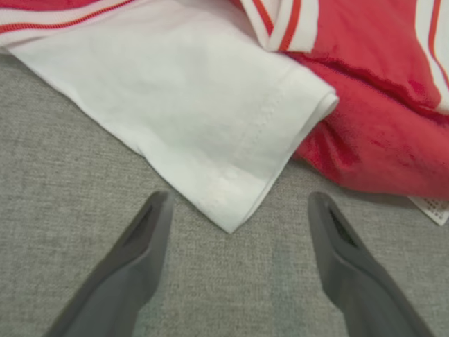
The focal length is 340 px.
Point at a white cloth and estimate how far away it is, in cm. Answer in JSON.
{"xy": [212, 104], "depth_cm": 12.5}
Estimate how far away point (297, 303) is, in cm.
12.7
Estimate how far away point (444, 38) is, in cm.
16.9
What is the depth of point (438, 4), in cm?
18.0
